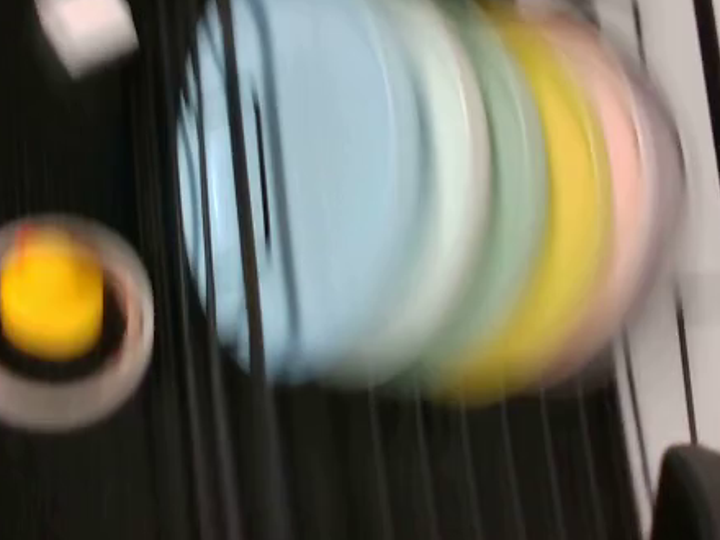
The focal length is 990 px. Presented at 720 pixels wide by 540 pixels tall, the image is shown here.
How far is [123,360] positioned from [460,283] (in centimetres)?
19.2

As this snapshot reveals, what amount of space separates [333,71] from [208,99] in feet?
0.334

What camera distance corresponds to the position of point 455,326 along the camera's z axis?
426 millimetres

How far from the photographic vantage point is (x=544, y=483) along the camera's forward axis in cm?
61.5

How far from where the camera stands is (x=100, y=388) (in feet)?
1.634

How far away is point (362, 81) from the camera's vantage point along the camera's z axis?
422 millimetres

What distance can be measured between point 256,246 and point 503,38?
0.155m

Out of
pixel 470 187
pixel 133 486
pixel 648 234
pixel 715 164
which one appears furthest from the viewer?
pixel 715 164

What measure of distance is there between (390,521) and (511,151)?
0.821ft

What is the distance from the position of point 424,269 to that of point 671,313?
0.925 feet

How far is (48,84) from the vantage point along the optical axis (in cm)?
50.4

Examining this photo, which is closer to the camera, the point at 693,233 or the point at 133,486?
the point at 133,486

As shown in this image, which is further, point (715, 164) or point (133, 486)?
point (715, 164)

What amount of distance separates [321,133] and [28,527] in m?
0.233

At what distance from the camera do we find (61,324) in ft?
1.587

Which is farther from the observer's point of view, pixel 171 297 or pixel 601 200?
pixel 171 297

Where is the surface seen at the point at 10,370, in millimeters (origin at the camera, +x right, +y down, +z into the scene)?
(-167, 48, 476)

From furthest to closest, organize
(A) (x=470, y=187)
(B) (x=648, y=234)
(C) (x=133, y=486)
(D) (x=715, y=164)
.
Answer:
(D) (x=715, y=164), (C) (x=133, y=486), (B) (x=648, y=234), (A) (x=470, y=187)

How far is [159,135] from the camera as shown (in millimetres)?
520

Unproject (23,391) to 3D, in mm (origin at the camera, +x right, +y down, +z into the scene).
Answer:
(-162, 59, 478)

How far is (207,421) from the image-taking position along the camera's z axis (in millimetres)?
507

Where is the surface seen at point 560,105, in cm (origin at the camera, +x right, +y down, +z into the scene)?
(8.4, -6.9, 41.6)

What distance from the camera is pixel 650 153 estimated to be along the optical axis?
43.8cm
